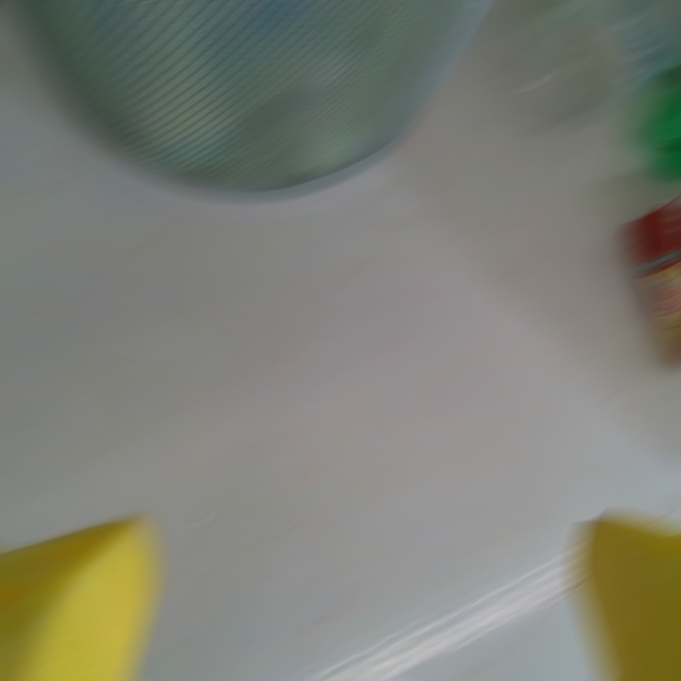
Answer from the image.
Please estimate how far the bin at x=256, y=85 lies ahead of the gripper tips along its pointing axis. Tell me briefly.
14.6 cm forward.

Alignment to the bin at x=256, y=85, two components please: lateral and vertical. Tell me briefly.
About 3.8 cm to the left and 6.8 cm up.

